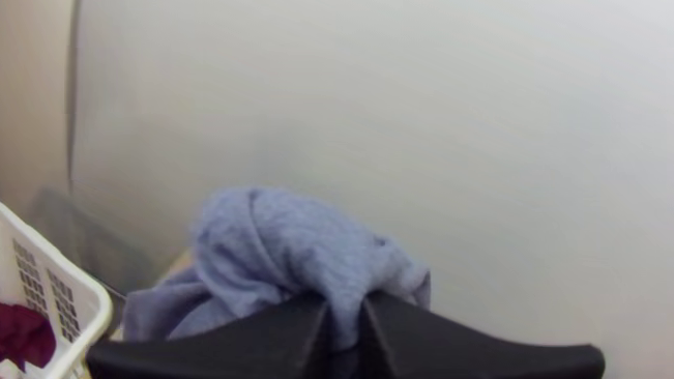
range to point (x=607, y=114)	0.40 m
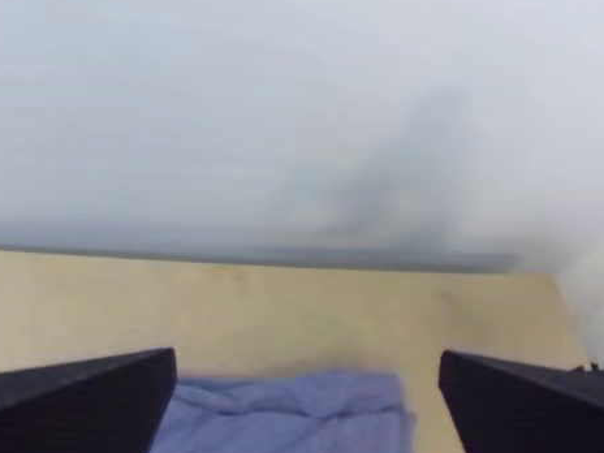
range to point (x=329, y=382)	0.44 m
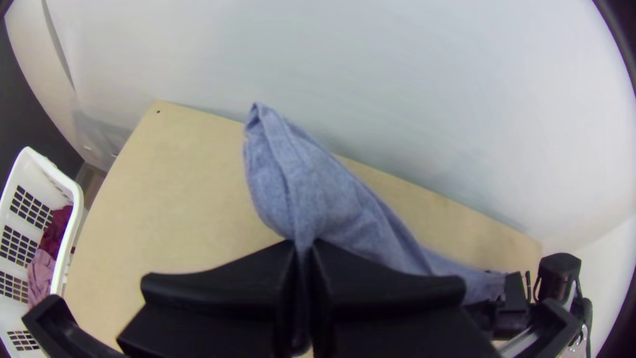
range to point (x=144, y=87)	0.34 m
